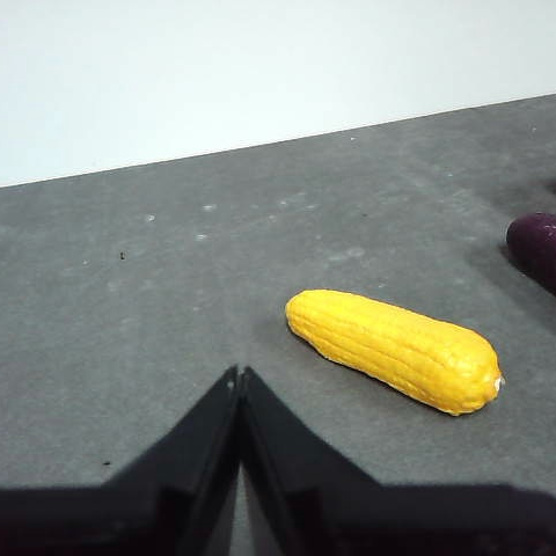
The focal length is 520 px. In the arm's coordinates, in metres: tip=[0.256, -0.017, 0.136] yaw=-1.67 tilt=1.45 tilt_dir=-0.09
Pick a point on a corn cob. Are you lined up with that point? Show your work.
Corn cob: pixel (392, 349)
Going straight down, the gripper lands: below the picture
Error right in the picture: about 0.073 m
Error up in the picture: about 0.132 m
Picture right, in the arm's axes = (cos(yaw), sin(yaw)) = (cos(-1.67), sin(-1.67)) = (-0.099, -0.995)
Picture up, in the arm's axes = (-sin(yaw), cos(yaw)) = (0.995, -0.099)
Move = error right * picture right + error up * picture up = 0.073 * (-0.099, -0.995) + 0.132 * (0.995, -0.099) = (0.124, -0.086) m
Target = tip + move = (0.256, -0.017) + (0.124, -0.086) = (0.380, -0.103) m
Length of the move = sqrt(0.124^2 + (-0.086)^2) = 0.151 m
Lined up (within 0.02 m)? 0.151 >= 0.02, so no
